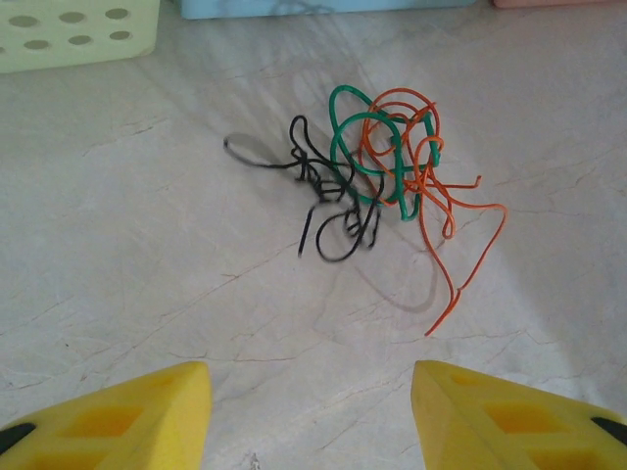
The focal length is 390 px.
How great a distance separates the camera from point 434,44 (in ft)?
0.791

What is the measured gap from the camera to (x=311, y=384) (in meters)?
0.196

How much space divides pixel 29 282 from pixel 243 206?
0.310 feet

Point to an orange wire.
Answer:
(447,211)

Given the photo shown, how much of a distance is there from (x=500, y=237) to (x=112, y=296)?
22.8cm

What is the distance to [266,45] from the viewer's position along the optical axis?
19.9 centimetres

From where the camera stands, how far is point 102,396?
0.073 meters

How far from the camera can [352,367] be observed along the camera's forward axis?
0.205 meters

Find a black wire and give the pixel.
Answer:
[332,201]

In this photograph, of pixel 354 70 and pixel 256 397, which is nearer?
pixel 256 397

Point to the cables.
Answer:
(376, 171)

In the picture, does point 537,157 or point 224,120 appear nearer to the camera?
point 224,120

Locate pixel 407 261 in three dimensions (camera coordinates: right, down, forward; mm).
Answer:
(57, 15, 222)

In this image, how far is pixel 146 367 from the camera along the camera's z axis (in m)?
0.168

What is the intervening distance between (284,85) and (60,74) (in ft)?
0.335

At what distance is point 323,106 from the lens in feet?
0.686

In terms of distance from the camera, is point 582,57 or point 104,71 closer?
point 104,71

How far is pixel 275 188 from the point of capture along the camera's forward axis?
19.6cm

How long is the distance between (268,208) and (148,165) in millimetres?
59

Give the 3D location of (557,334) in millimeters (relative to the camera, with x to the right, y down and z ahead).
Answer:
(174, 68, 265)
